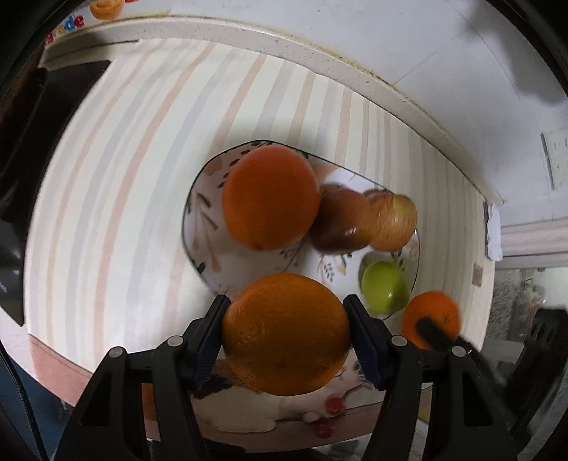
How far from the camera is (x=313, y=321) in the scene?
8.5 cm

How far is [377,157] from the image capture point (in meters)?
0.278

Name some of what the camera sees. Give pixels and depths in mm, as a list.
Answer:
- striped bench [116, 199]: 172 mm
- pastel-striped tablecloth [134, 184]: 179 mm
- patterned ceramic plate [202, 245]: 179 mm
- pale trim strip [319, 60]: 236 mm

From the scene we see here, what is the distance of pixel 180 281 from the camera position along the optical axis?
0.620 feet

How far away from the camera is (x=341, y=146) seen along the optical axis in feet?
0.850

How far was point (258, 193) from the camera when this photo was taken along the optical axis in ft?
0.457

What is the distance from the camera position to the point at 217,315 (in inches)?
3.71

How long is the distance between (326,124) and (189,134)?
0.564 feet

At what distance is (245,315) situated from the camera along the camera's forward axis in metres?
0.087

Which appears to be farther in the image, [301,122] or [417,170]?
[417,170]

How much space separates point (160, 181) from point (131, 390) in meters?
0.194

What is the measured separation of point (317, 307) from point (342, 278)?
15.4cm

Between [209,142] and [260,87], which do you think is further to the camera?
[260,87]

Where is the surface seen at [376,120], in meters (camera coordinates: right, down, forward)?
(0.145, -0.192, 0.287)

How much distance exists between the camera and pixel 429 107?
26.6 centimetres

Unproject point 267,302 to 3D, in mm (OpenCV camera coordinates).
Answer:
(-7, 26, 89)

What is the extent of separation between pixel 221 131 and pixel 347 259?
0.661 feet
